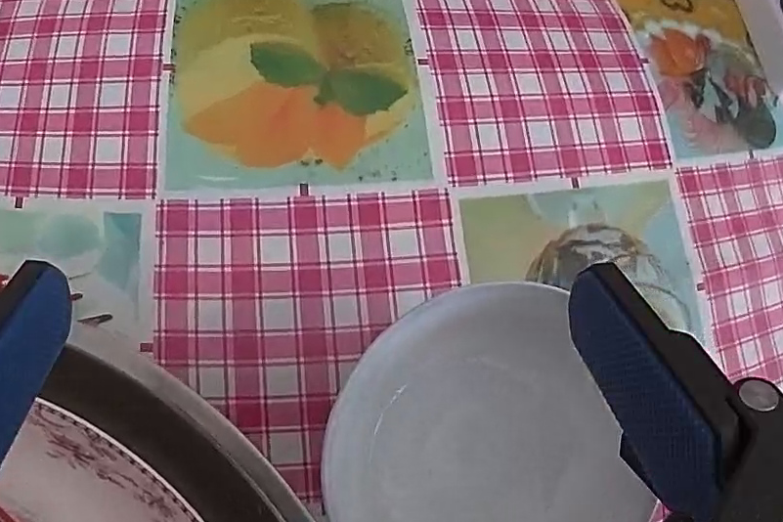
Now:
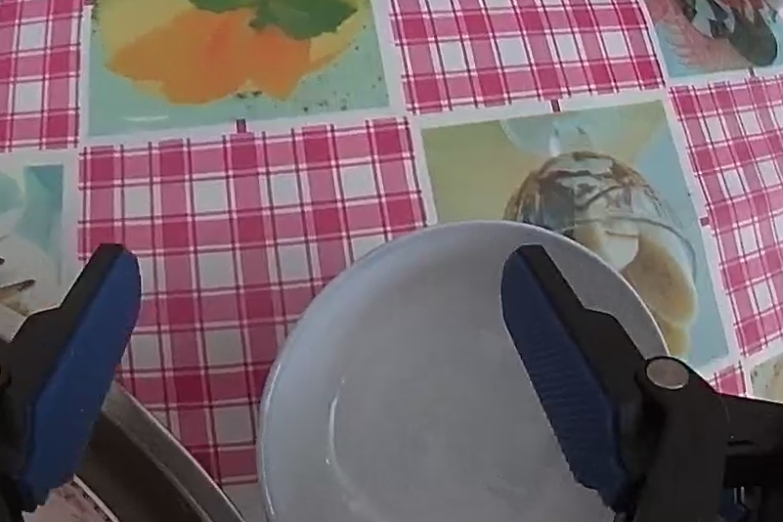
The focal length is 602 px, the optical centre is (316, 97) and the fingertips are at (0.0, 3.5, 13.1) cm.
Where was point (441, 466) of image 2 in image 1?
[469, 488]
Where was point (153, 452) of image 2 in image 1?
[239, 462]
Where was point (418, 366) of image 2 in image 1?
[454, 401]
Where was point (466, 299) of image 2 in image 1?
[504, 345]
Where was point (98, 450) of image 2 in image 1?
[185, 461]
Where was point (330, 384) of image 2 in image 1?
[383, 415]
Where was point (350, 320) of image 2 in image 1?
[402, 360]
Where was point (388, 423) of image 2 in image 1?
[432, 450]
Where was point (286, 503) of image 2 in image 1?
[342, 515]
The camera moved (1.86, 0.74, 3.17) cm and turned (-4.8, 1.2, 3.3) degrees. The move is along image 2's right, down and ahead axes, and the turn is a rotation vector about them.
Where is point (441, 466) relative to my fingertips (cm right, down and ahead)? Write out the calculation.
In image 1: (469, 488)
Lens distortion: too large to triangulate
Estimated depth ≈ 14.8 cm
Right of the camera ≈ 3.6 cm
Down from the camera ≈ 10.7 cm
From the fingertips = (right, down, depth) - fingertips = (3.6, 10.7, 14.8) - (0.0, 3.5, 13.1) = (3.6, 7.2, 1.7) cm
Is that point where the fingertips would close? no
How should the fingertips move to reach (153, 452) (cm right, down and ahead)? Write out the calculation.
In image 1: (239, 462)
Lens distortion: too large to triangulate
Estimated depth ≈ 11.5 cm
Right of the camera ≈ -3.7 cm
Down from the camera ≈ 8.0 cm
From the fingertips = (right, down, depth) - fingertips = (-3.7, 8.0, 11.5) - (0.0, 3.5, 13.1) = (-3.7, 4.5, -1.6) cm
Is that point where the fingertips would close? no
